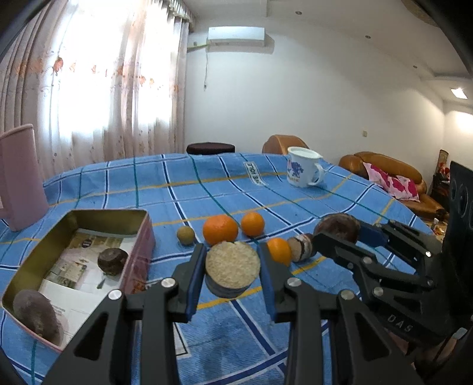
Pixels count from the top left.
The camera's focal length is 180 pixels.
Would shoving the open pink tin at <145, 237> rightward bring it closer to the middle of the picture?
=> Yes.
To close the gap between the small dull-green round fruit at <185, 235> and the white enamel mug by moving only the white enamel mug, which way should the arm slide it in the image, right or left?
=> Left.
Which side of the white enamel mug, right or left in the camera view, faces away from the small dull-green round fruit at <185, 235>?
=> Right.
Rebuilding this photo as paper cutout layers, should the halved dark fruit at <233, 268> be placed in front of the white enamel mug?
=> Yes.
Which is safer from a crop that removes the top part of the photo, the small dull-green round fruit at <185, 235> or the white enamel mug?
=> The small dull-green round fruit.
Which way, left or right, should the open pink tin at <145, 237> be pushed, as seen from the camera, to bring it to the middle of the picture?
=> Right.
